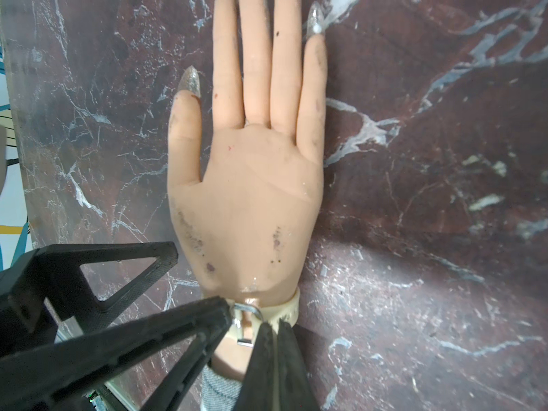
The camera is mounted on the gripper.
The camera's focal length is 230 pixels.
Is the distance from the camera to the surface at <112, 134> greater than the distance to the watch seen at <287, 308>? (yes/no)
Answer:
Yes
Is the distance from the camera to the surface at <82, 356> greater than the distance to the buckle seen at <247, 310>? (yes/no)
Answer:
No
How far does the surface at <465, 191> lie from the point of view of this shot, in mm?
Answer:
102
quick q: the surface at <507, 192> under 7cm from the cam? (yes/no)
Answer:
No
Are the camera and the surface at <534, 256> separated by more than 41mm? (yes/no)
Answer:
Yes
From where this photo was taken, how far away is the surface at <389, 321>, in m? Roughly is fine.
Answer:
0.13
